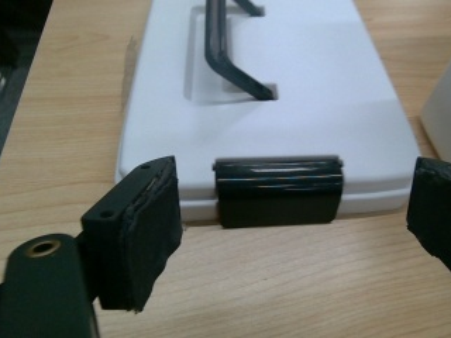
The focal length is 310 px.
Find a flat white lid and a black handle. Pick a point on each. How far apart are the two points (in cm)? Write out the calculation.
Flat white lid: pixel (303, 85), depth ~ 20.1 cm
Black handle: pixel (221, 54), depth ~ 17.6 cm
Gap across the image ~ 5.2 cm
Depth gap = 20.1 - 17.6 = 2.5 cm
Total distance = sqrt(gap across the image**2 + depth gap**2) = sqrt(5.2**2 + 2.5**2) = 5.8 cm
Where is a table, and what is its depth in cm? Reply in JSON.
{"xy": [50, 141], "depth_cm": 19.8}
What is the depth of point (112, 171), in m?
0.188
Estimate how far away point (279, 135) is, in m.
0.176
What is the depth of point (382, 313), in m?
0.153
